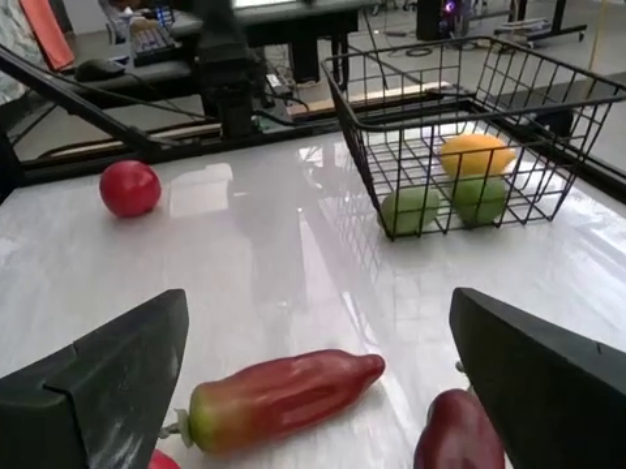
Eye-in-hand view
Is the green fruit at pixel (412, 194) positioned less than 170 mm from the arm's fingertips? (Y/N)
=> N
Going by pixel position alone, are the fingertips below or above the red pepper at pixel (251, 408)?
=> above
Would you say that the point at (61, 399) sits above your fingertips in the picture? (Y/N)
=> N
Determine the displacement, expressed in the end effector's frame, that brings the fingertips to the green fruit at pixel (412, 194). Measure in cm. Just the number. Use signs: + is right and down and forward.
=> [11.2, 4.5, 28.6]
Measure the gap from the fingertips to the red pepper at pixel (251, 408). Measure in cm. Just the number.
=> 15.6
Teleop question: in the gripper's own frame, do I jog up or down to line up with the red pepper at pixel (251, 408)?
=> down
